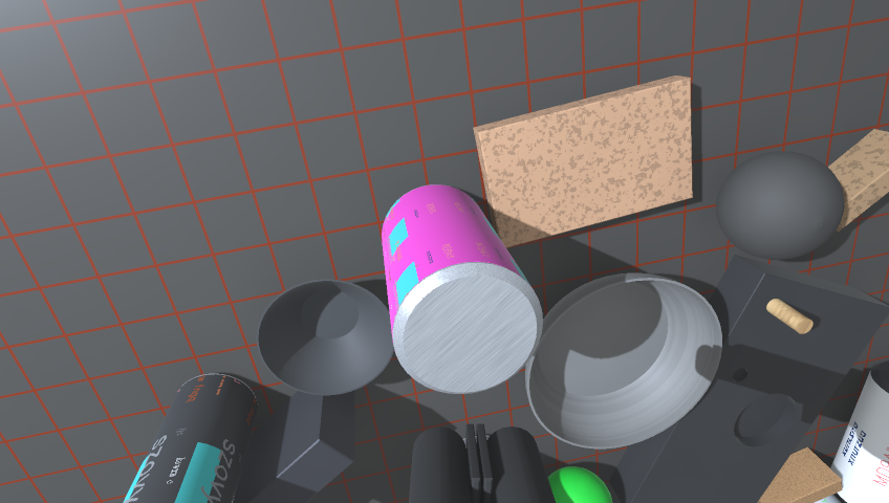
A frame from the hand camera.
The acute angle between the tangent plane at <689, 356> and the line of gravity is 29 deg.
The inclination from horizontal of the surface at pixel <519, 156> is 0 deg.
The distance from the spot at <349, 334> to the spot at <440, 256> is 14.7cm.
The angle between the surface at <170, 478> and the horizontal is 90 deg.
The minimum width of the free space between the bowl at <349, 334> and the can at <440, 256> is 1.2cm.
